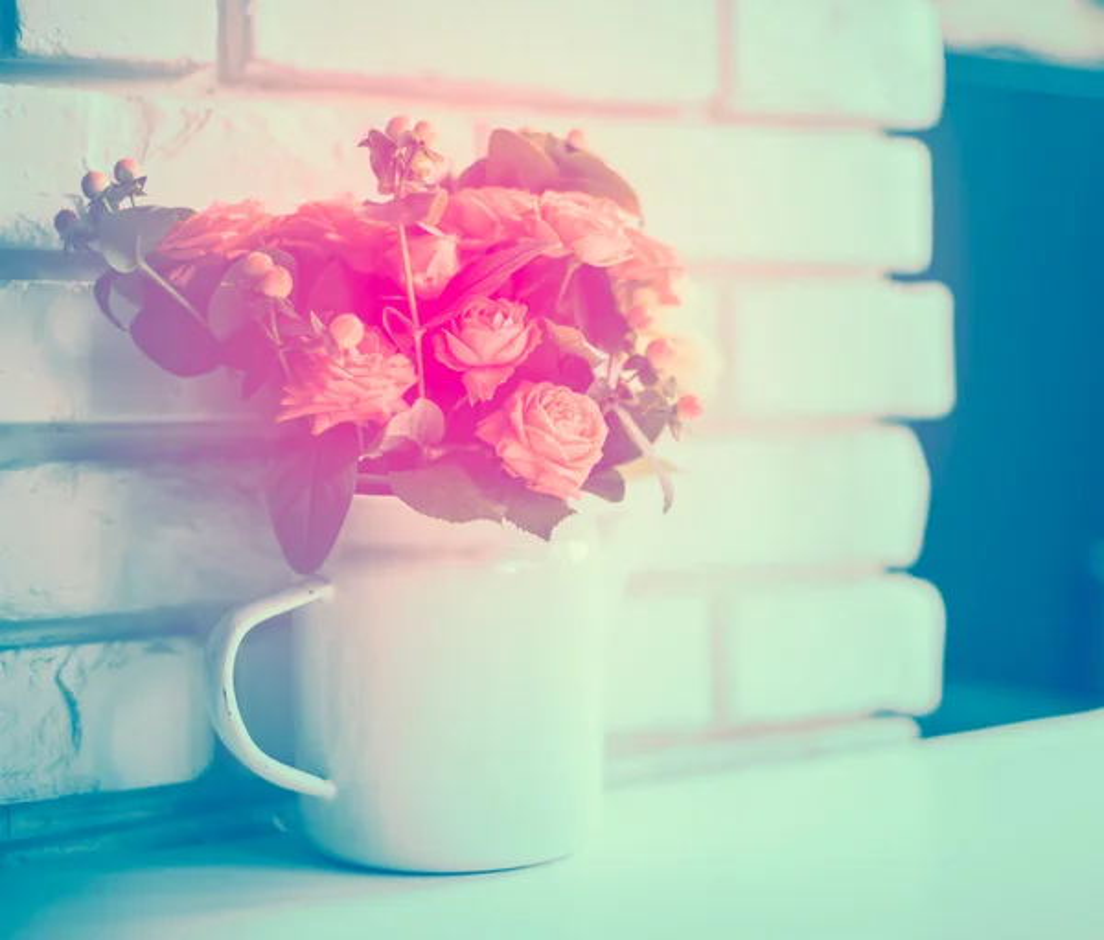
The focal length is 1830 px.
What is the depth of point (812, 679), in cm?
69.7
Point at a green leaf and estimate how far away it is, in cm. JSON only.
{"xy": [313, 495], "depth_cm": 51.6}
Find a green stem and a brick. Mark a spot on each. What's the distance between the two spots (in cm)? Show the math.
Green stem: pixel (413, 309), depth ~ 50.8 cm
Brick: pixel (771, 192), depth ~ 68.5 cm
Offset in the image plane ~ 13.4 cm
Depth offset = 68.5 - 50.8 = 17.7 cm
Total distance = sqrt(offset in the image plane**2 + depth offset**2) = sqrt(13.4**2 + 17.7**2) = 22.2 cm
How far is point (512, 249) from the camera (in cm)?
50.3
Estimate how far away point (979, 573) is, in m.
0.933
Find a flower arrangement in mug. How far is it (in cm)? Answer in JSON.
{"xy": [414, 326], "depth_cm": 51.1}
